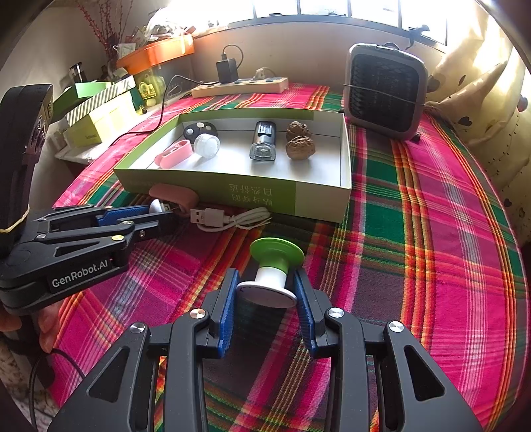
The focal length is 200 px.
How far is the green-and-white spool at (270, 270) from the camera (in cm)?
11.5
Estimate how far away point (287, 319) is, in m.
0.112
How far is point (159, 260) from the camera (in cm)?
14.6
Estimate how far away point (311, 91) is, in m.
0.396
